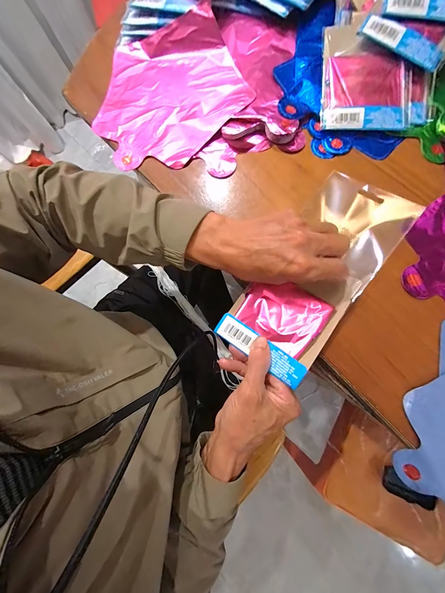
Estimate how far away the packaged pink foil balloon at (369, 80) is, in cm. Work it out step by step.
Edges: (363, 16), (364, 130)
Physical size ≈ 16.2 cm
Size in the image = √((364 − 363)² + (130 − 16)²) = 114 px
Focal length ≈ 250 px
Depth = focal length × physical size / size in the image = 250 × 16.2 / 114 = 35.5 cm
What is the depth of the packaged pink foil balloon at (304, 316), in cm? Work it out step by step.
Edges: (402, 197), (273, 377)
Physical size ≈ 27.0 cm
Size in the image = √((402 − 273)² + (377 − 197)²) = 221 px
Depth = focal length × physical size / size in the image = 250 × 27.0 / 221 = 30.5 cm
